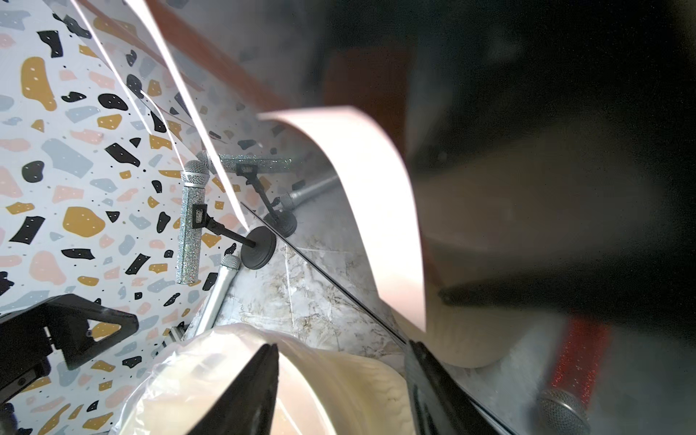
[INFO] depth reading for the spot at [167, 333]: 69.5 cm.
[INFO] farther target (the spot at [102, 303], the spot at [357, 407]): The spot at [102, 303].
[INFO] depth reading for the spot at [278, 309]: 56.0 cm.
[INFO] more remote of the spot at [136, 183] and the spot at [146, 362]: The spot at [146, 362].
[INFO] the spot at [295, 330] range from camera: 51.8 cm.
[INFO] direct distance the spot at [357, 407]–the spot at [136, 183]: 63.5 cm.
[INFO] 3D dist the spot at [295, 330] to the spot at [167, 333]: 44.8 cm.
